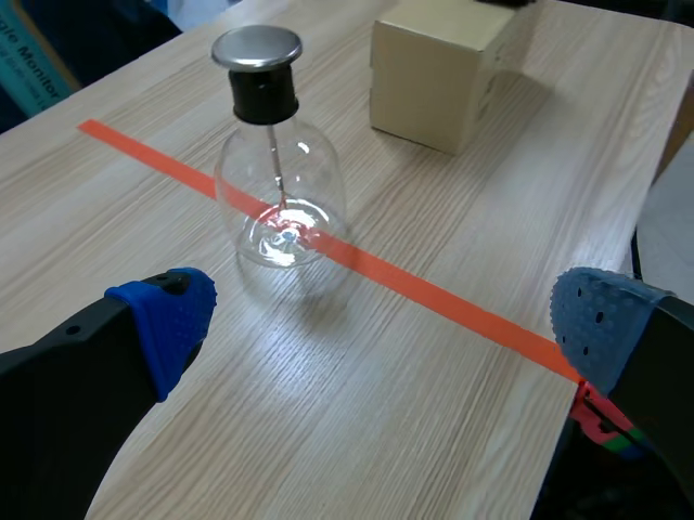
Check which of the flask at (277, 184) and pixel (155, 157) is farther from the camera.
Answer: Pixel (155, 157).
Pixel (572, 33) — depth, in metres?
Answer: 0.530 metres.
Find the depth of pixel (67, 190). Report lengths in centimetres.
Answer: 39.5 centimetres.
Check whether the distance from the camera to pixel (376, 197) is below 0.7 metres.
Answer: Yep.
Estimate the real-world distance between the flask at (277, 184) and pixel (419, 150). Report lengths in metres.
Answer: 0.185 metres.
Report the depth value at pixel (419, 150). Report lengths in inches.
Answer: 16.1 inches.
